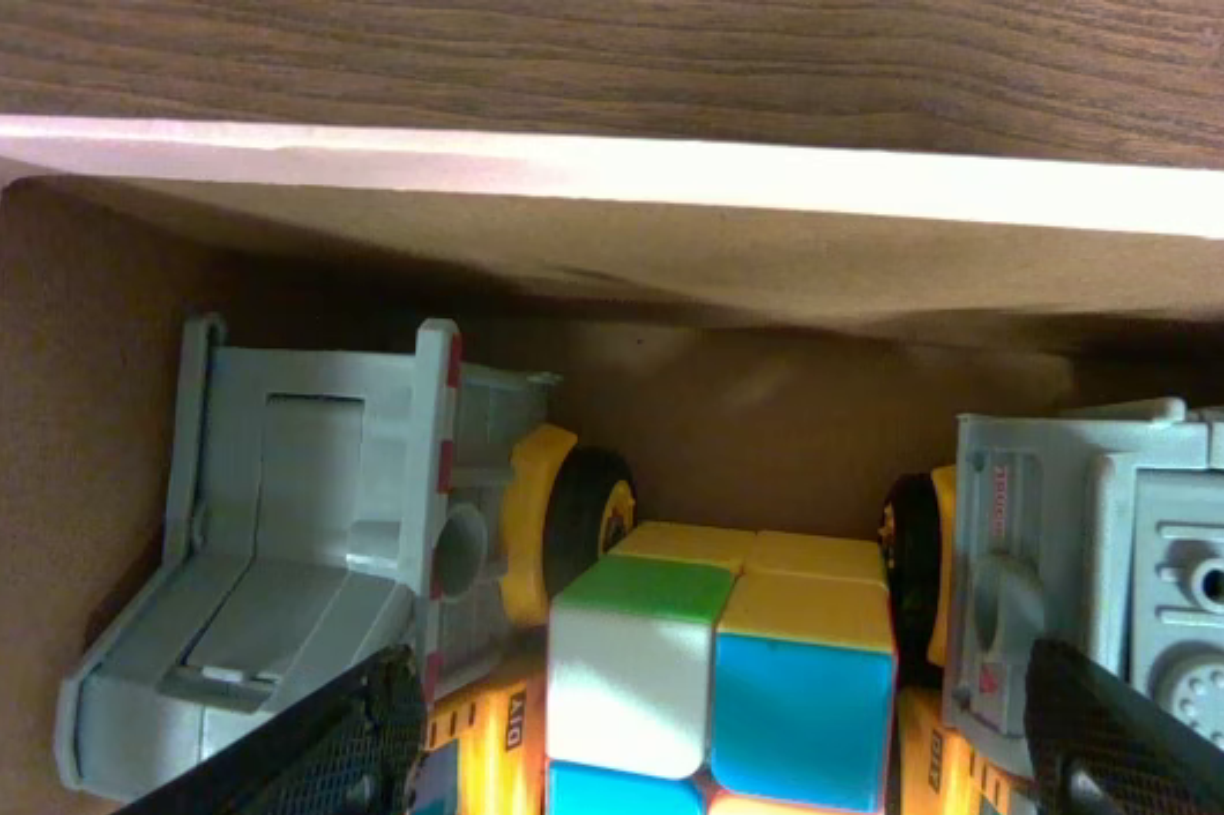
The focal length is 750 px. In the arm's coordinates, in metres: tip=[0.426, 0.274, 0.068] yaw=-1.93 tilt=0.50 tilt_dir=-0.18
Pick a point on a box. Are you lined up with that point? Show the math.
Box: pixel (303, 220)
Where the gripper would land: (712, 661)
Offset right in the picture ~ -0.048 m
Offset up in the picture ~ 0.057 m
Picture right, in the arm's axes = (cos(yaw), sin(yaw)) = (cos(-1.93), sin(-1.93)) = (-0.352, -0.936)
Picture up, in the arm's axes = (-sin(yaw), cos(yaw)) = (0.936, -0.352)
Move = offset right * picture right + offset up * picture up = -0.048 * (-0.352, -0.936) + 0.057 * (0.936, -0.352) = (0.070, 0.025) m
New position = tip + move = (0.426, 0.274) + (0.070, 0.025) = (0.496, 0.299) m
Distance to move = sqrt(0.070**2 + 0.025**2) = 0.074 m
Lined up (within 0.02 m)? 0.074 >= 0.02, so no
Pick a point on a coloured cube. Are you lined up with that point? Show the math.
Coloured cube: pixel (631, 631)
Where the gripper would land: (712, 661)
Offset right in the picture ~ -0.012 m
Offset up in the picture ~ 0.003 m
Picture right, in the arm's axes = (cos(yaw), sin(yaw)) = (cos(-1.93), sin(-1.93)) = (-0.352, -0.936)
Picture up, in the arm's axes = (-sin(yaw), cos(yaw)) = (0.936, -0.352)
Move = offset right * picture right + offset up * picture up = -0.012 * (-0.352, -0.936) + 0.003 * (0.936, -0.352) = (0.007, 0.010) m
New position = tip + move = (0.426, 0.274) + (0.007, 0.010) = (0.433, 0.284) m
Distance to move = sqrt(0.007**2 + 0.010**2) = 0.012 m
Lined up (within 0.02 m)? 0.012 < 0.02, so yes
